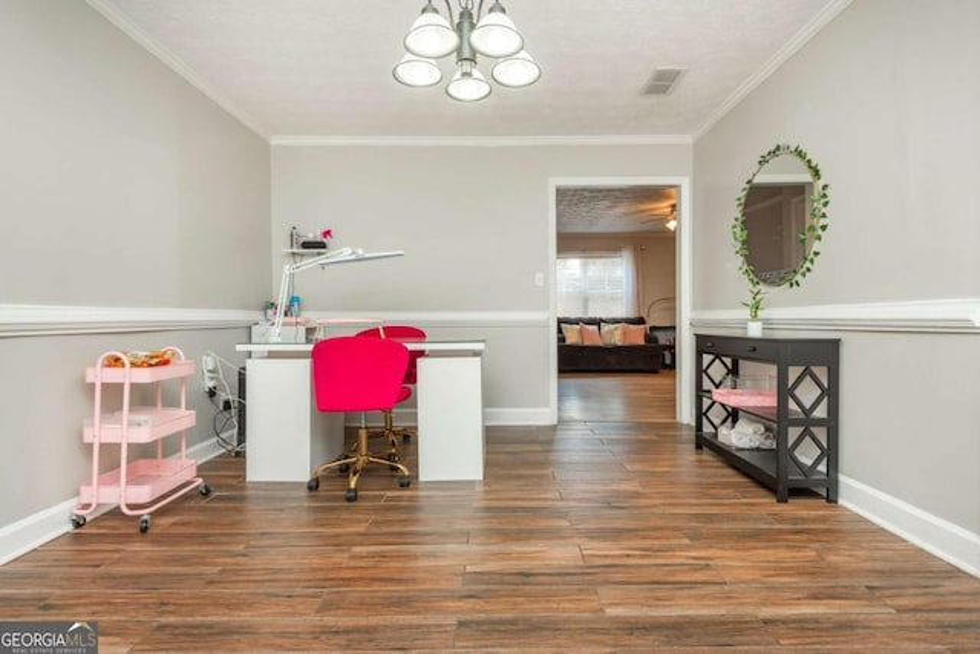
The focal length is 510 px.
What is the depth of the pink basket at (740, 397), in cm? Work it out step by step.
Edges: (711, 397), (777, 398)
Actual size ≈ 37.1 cm
Apparent size = √((777 − 711)² + (398 − 397)²) = 66 px
Distance from the camera = focal length × actual size / apparent size = 510 × 37.1 / 66 = 286.7 cm
